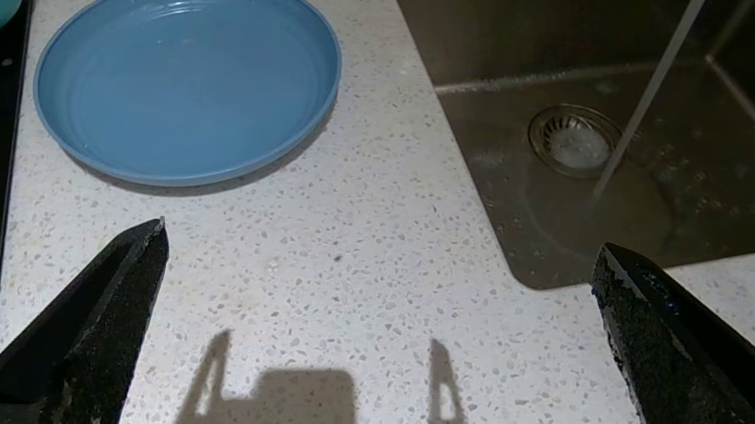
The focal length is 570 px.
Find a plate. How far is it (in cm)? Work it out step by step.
Pixel: (186, 74)
Opposite edges: (34, 80), (339, 80)
Span in pixels = 339 − 34 = 305 px
Real span ≈ 19.7 cm
Depth = focal length × real span / span in pixels = 570 × 19.7 / 305 = 36.8 cm
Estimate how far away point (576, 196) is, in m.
0.662
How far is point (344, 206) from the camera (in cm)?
35.0
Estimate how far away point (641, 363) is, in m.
0.105
